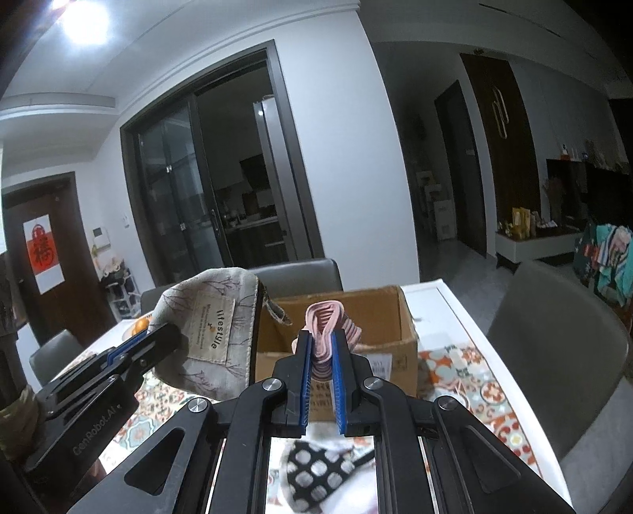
In terms of distance to the camera, between the box at pixel (396,324) and the black-and-white patterned cloth at pixel (321,467) the larger belongs to the box.
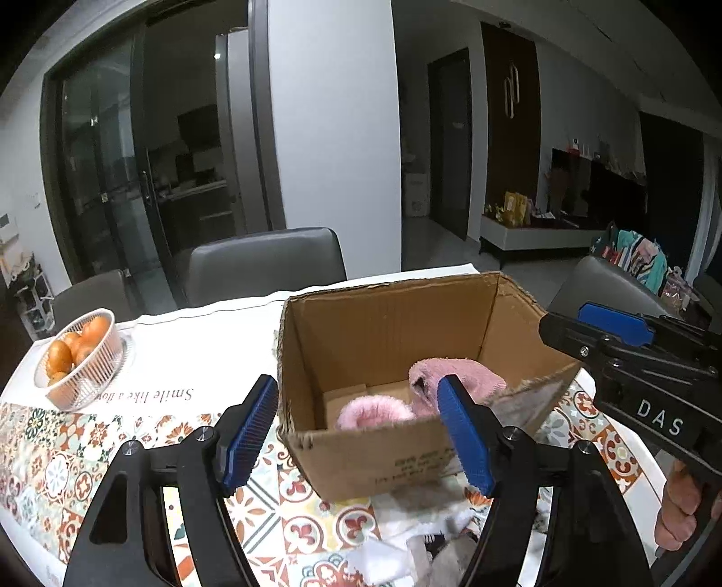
In terms of distance to the camera, between the bench at pixel (190,334) and the brown cardboard box at pixel (388,456) the larger belongs to the bench.
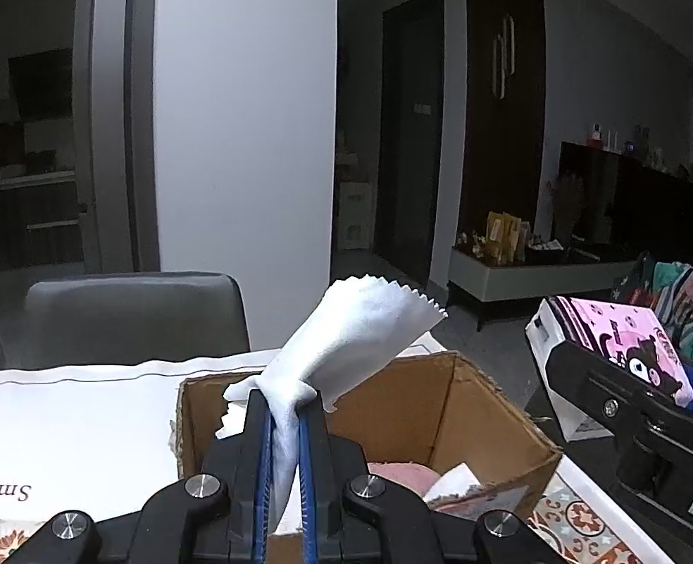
In terms of distance to the camera, between the surface at (9,115) and the white cloth at pixel (360,335) the larger belongs to the surface at (9,115).
